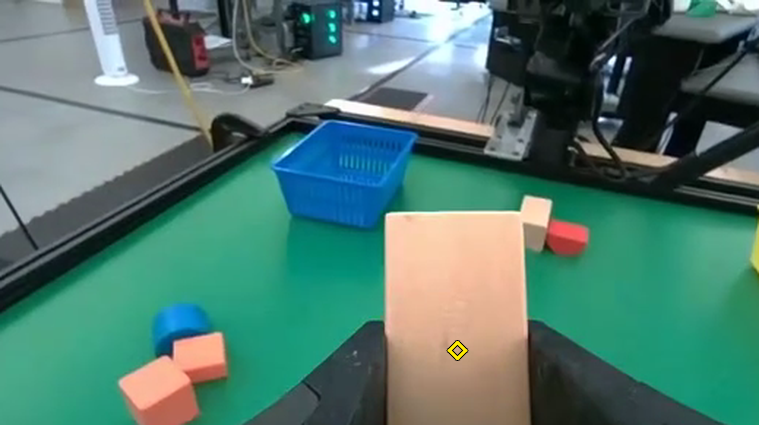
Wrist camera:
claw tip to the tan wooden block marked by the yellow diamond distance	12 millimetres
